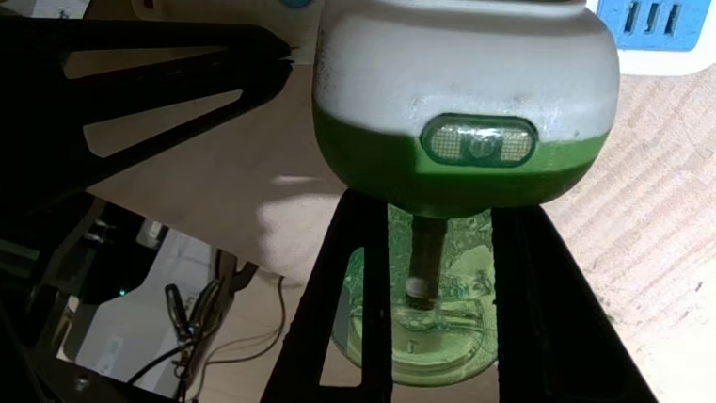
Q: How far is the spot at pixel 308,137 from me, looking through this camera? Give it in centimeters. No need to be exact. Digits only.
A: 21
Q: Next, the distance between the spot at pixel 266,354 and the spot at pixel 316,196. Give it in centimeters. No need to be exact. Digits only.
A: 108
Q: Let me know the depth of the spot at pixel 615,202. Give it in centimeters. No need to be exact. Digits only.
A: 24
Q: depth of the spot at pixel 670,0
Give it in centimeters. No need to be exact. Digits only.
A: 17
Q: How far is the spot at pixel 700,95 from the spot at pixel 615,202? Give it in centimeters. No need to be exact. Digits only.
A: 5
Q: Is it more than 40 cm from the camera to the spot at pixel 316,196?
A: No.
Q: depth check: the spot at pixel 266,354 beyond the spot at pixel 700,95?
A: Yes.
